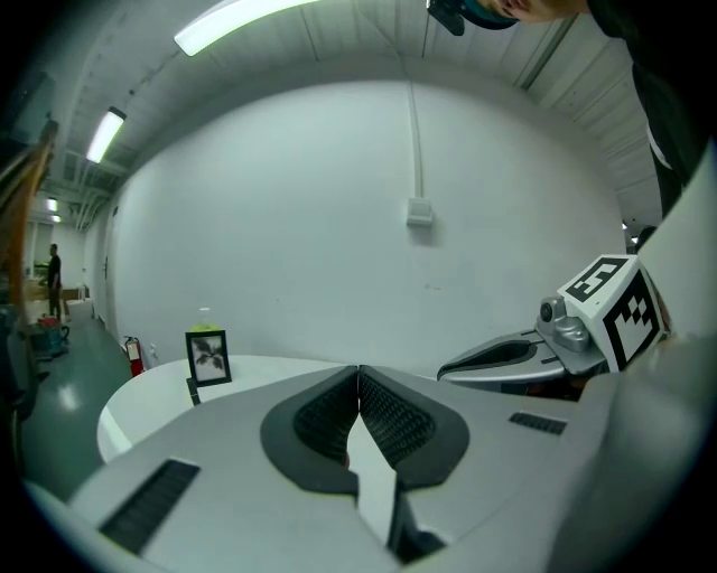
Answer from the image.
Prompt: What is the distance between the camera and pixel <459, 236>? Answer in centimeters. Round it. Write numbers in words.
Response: fifty-seven centimetres

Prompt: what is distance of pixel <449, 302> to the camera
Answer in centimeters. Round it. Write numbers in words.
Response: fifty-eight centimetres

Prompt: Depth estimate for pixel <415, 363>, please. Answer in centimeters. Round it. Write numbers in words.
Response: fifty-nine centimetres

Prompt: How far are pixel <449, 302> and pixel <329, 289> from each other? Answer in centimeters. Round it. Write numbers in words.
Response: forty-five centimetres

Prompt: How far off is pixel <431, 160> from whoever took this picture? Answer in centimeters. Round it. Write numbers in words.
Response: fifty-seven centimetres

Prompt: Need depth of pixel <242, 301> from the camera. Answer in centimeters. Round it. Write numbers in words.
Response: sixty-six centimetres

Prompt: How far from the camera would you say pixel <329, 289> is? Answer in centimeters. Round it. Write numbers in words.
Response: sixty-two centimetres

